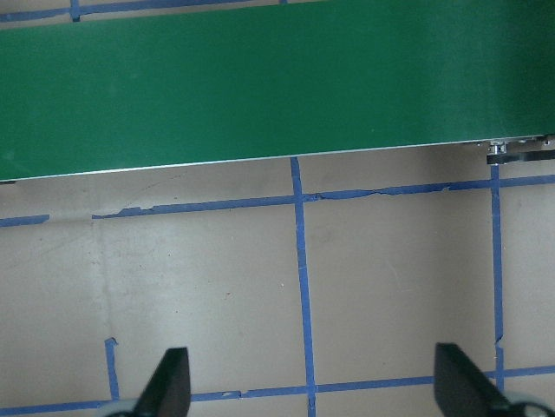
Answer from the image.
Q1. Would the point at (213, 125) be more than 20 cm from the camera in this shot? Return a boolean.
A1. true

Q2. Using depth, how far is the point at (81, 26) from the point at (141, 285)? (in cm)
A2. about 29.8 cm

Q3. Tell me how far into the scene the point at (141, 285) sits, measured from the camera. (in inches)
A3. about 19.7 in

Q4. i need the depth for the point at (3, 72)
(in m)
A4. about 0.406 m

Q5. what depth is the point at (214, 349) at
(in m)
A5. about 0.510 m

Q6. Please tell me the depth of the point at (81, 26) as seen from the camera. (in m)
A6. about 0.403 m

